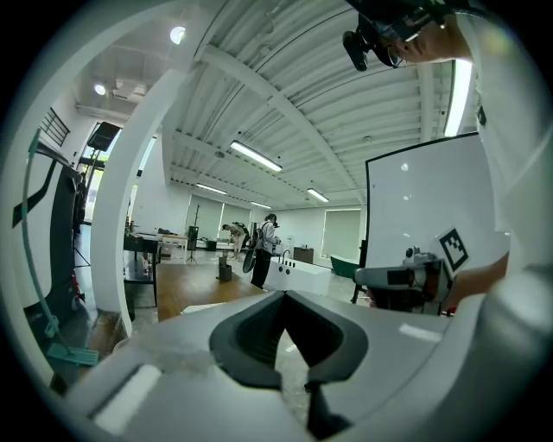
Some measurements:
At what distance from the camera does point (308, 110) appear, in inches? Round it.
60
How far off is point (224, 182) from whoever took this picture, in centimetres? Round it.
458
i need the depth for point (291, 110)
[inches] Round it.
57
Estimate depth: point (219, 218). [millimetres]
5252
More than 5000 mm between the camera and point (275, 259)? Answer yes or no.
No.
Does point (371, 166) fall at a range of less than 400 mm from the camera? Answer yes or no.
No.
